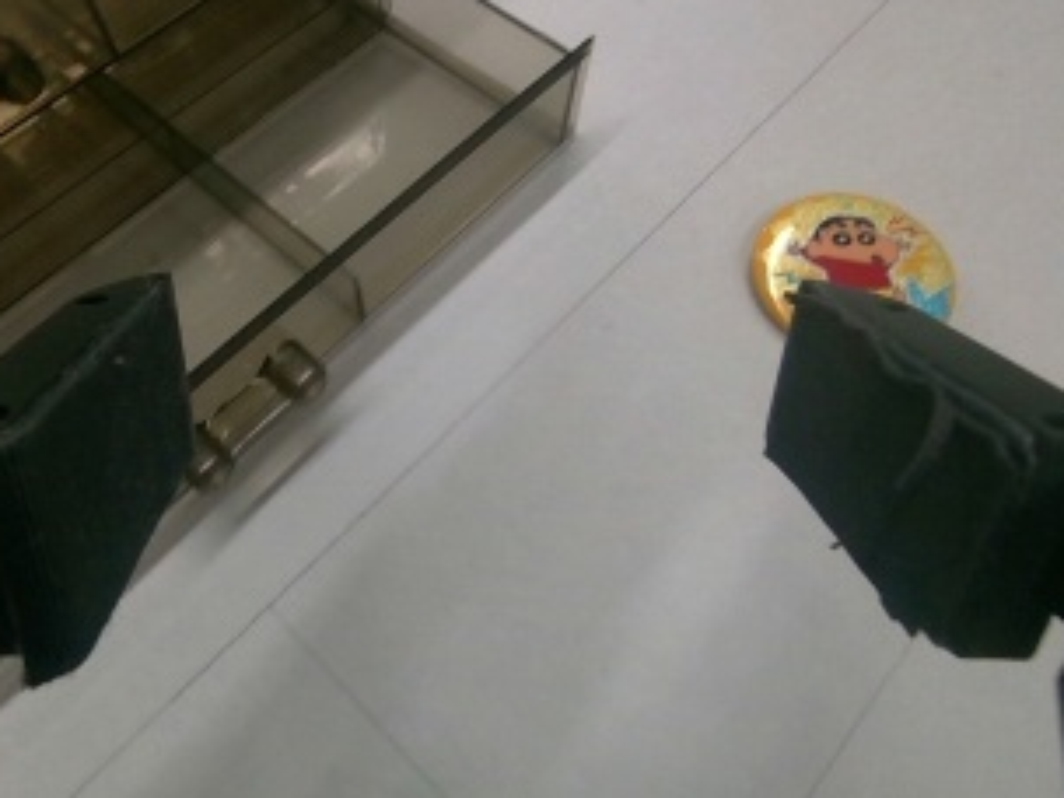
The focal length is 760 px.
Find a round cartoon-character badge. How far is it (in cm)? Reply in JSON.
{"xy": [841, 239], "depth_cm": 17.1}
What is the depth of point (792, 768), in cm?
12.9
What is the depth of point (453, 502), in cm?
15.4
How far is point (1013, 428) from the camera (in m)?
0.062
